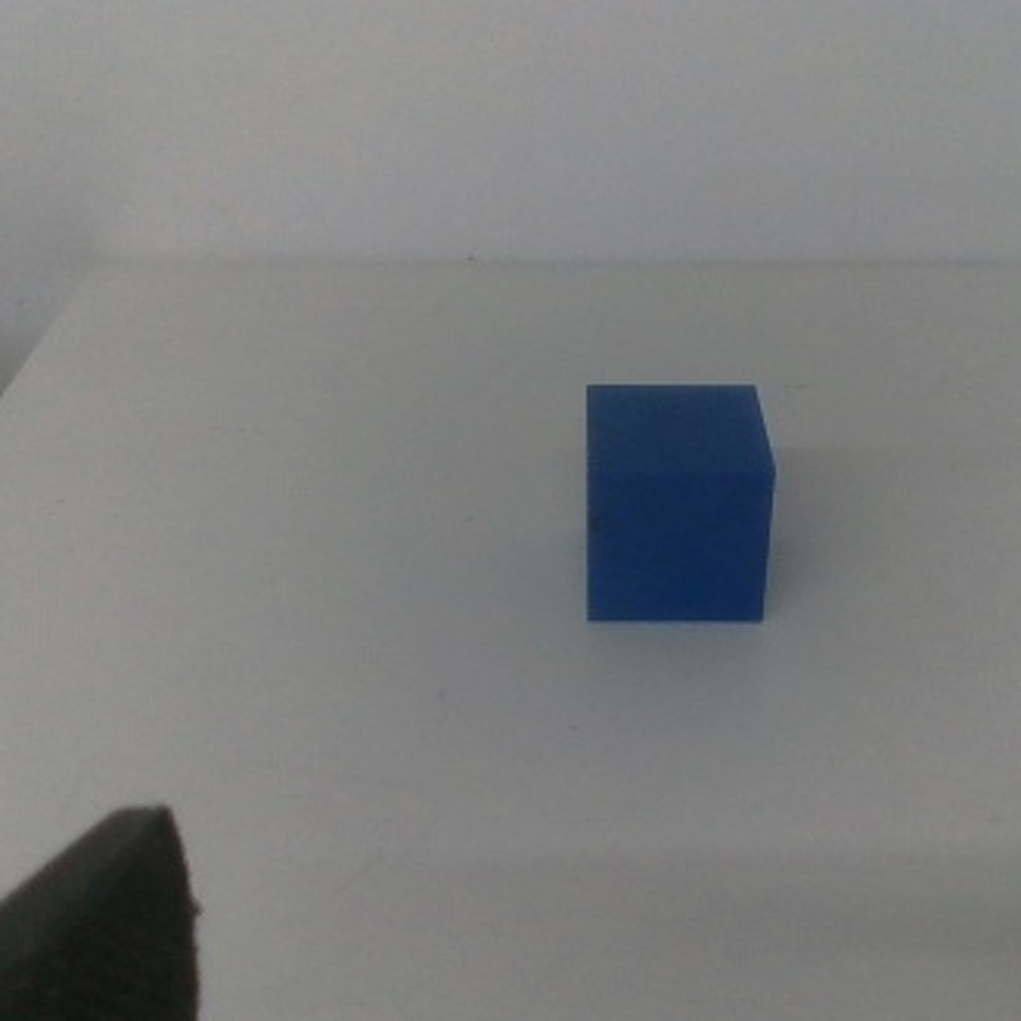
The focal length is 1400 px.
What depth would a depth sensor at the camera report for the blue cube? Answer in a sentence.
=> Its depth is about 37.2 cm.
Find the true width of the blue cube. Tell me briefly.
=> 4.9 cm wide.
